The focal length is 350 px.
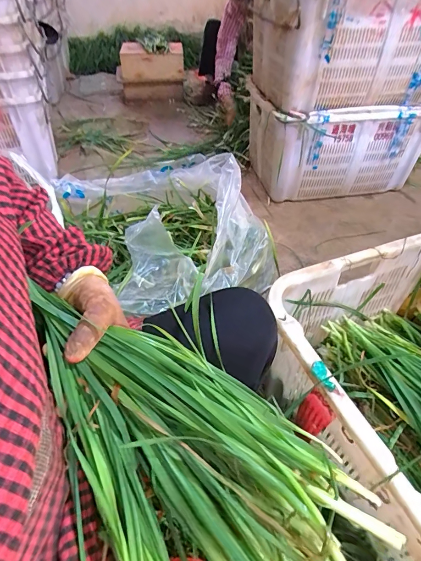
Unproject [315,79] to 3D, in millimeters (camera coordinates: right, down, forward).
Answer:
(350, -672, 1183)

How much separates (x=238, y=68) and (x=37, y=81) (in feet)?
4.445

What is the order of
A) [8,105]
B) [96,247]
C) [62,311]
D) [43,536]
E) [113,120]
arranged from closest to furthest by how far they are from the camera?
1. [43,536]
2. [62,311]
3. [96,247]
4. [8,105]
5. [113,120]

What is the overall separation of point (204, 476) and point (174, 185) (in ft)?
2.185

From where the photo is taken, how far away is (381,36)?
44.37 inches

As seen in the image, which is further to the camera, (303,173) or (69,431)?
(303,173)

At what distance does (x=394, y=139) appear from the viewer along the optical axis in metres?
1.388

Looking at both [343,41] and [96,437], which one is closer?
[96,437]

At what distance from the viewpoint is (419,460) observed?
1.883ft

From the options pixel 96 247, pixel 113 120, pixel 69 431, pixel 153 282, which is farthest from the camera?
pixel 113 120

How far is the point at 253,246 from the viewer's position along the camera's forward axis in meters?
0.669

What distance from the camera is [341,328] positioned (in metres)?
0.744

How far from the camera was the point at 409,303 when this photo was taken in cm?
87.7

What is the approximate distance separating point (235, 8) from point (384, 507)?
2.284 metres

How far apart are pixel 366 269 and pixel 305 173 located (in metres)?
0.821

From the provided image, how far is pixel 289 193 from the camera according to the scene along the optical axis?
151.0 centimetres

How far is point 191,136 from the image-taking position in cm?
213.8

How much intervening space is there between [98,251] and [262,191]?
1324 millimetres

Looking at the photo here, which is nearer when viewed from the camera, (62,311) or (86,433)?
(86,433)

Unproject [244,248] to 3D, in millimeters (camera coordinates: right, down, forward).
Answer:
(64, -60, 668)

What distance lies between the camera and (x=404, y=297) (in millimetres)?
873

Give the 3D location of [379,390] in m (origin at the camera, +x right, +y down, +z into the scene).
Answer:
(0.309, 0.202, 0.649)

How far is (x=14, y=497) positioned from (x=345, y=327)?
27.44 inches
